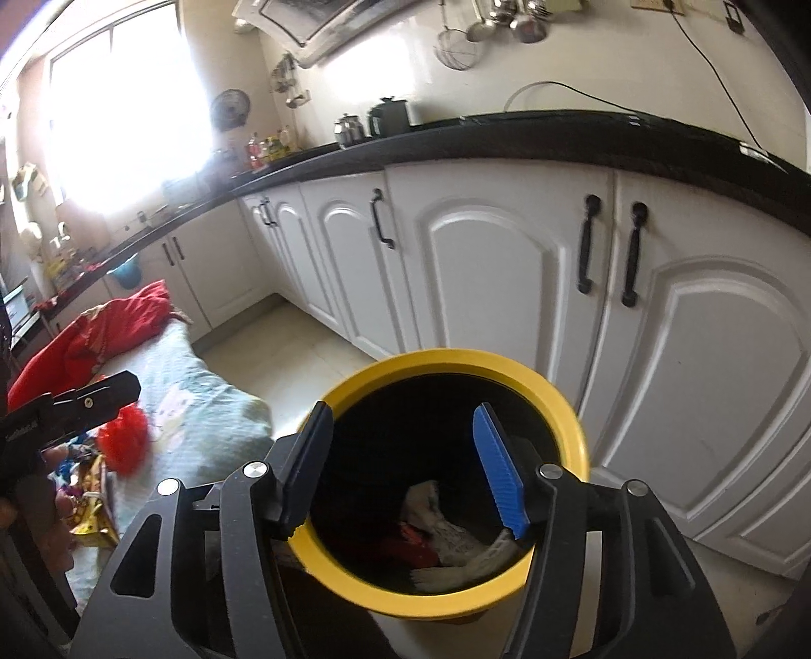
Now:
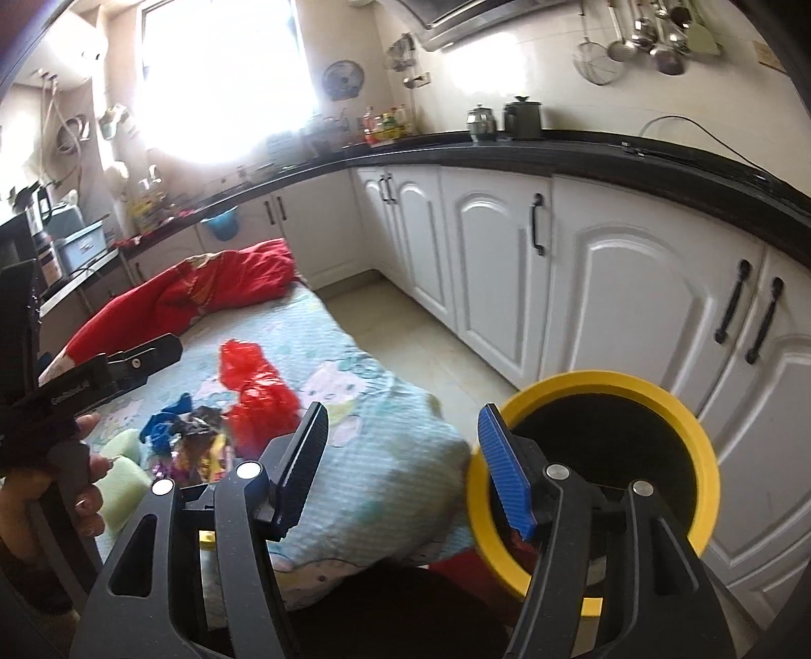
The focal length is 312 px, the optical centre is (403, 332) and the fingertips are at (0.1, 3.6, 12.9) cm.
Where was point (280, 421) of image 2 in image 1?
[129, 436]
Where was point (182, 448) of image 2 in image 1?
[77, 472]
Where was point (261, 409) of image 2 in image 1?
[115, 428]
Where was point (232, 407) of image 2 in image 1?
[99, 430]
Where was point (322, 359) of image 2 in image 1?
[172, 383]
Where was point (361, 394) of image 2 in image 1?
[189, 406]
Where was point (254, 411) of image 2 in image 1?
[111, 430]
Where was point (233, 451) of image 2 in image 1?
[106, 468]
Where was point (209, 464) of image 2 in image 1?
[90, 479]
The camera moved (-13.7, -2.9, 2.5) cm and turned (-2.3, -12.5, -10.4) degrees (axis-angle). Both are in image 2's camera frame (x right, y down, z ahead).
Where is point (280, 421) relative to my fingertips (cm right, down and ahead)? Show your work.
Same point in image 1: (129, 436)
Lens distortion: too large to triangulate
Depth by eye: about 24.9 cm
Right of the camera: about -10.7 cm
Down from the camera: about 7.7 cm
From the fingertips = (right, down, depth) - fingertips = (-10.7, 7.7, 24.9) - (0.1, 3.6, 12.9) = (-10.8, 4.1, 12.0) cm
Between the fingers? no
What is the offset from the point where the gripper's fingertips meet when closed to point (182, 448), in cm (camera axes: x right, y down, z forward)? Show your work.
Same point in image 1: (77, 472)
Lens distortion: too large to triangulate
Depth by eye: about 23.3 cm
Right of the camera: about -21.6 cm
Down from the camera: about 11.4 cm
From the fingertips = (right, down, depth) - fingertips = (-21.6, 11.4, 23.3) - (0.1, 3.6, 12.9) = (-21.7, 7.8, 10.4) cm
Between the fingers? no
